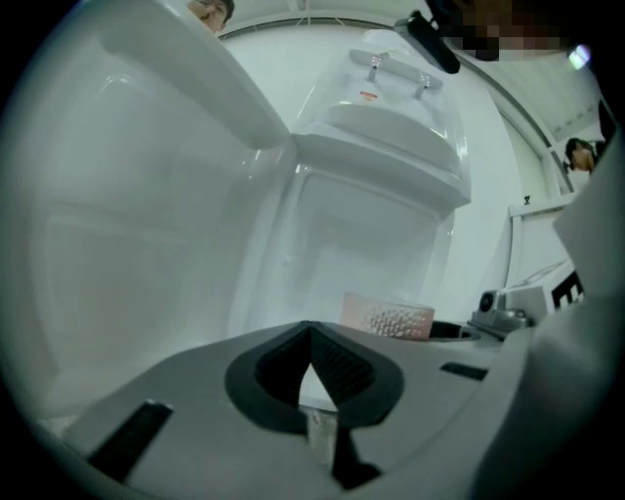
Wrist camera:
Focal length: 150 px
The 3D distance between the point at x=308, y=264 and the point at x=231, y=231 comes to 13 centimeters.
The real-world distance between the point at x=415, y=176 and the point at x=362, y=162 is approximately 8 centimeters.
From the lens, the point at x=231, y=231 is about 17 centimeters away.
